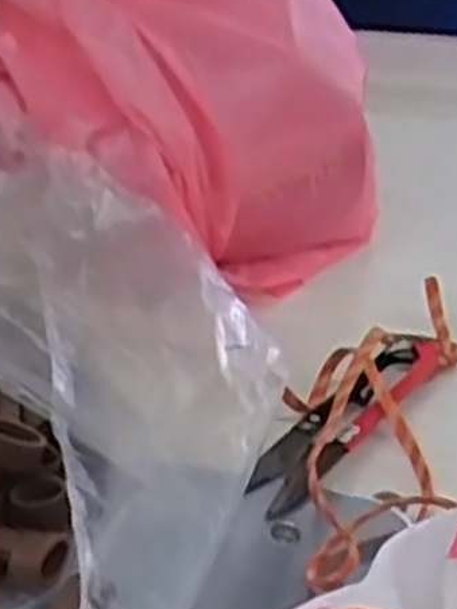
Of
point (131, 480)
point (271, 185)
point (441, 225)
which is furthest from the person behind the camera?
point (441, 225)

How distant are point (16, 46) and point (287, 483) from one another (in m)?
0.213

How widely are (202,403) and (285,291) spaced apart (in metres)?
0.118

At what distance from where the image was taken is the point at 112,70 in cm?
40.6

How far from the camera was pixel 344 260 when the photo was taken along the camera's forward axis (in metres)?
0.462

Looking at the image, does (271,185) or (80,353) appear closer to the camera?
(80,353)

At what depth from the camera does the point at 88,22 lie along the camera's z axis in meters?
0.409

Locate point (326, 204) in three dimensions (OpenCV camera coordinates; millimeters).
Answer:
(40, -41, 454)

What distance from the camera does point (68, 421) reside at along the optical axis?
32.3 cm

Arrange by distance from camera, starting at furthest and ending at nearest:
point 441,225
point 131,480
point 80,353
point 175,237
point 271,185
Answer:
1. point 441,225
2. point 271,185
3. point 175,237
4. point 80,353
5. point 131,480

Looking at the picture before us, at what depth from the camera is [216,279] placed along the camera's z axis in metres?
0.371

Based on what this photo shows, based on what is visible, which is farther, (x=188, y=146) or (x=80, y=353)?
(x=188, y=146)

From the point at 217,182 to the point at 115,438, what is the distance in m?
0.124

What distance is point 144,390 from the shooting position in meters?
0.347

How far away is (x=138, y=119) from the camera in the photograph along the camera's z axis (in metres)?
0.403

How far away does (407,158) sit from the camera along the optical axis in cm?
54.4

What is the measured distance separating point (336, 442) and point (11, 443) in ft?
0.364

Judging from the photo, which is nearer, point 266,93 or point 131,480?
point 131,480

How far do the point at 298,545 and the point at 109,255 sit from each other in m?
0.129

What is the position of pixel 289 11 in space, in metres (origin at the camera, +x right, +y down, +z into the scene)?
(0.022, -0.110, 0.424)

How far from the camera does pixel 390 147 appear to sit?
542mm

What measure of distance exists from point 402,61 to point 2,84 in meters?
0.253

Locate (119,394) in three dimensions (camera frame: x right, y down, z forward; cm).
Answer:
(-3.5, 2.9, 34.5)
